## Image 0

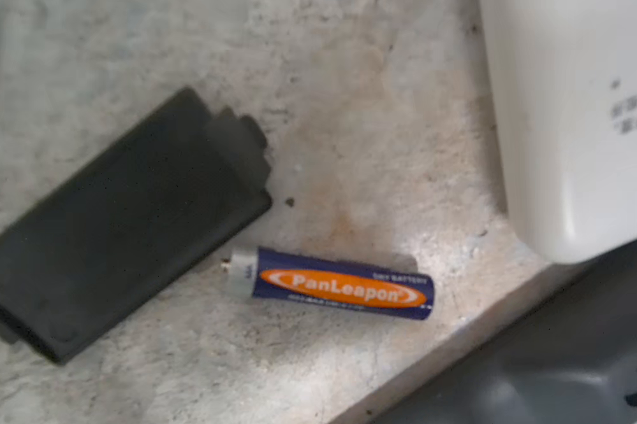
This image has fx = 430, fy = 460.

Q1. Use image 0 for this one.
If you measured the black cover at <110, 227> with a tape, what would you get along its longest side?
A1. That's around 58 millimetres.

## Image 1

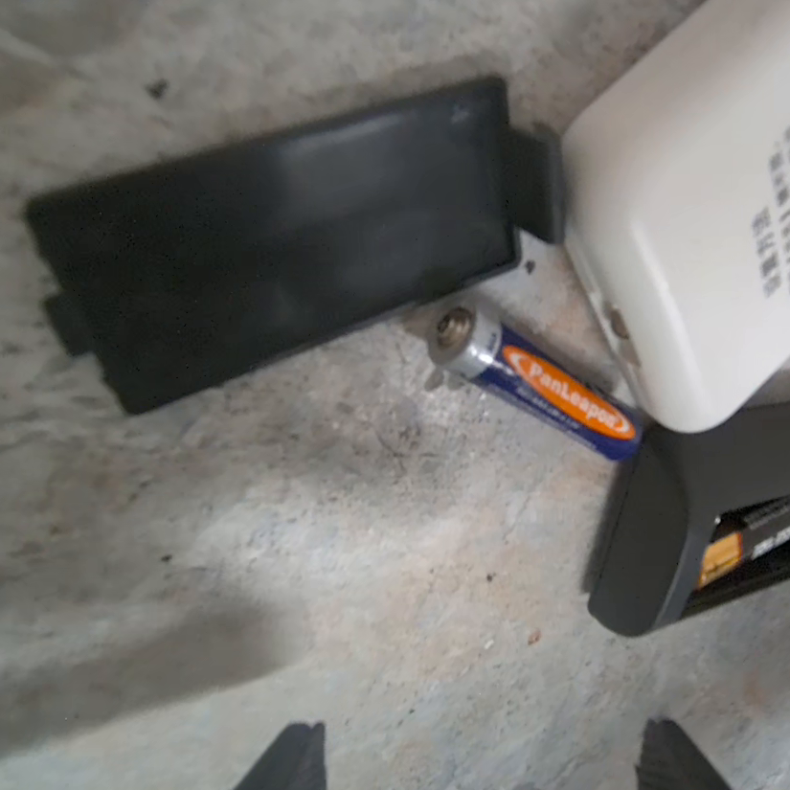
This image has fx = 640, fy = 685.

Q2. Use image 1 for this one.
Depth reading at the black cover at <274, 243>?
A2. About 73 millimetres.

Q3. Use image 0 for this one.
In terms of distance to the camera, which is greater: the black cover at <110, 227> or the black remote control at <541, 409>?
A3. The black remote control is deeper.

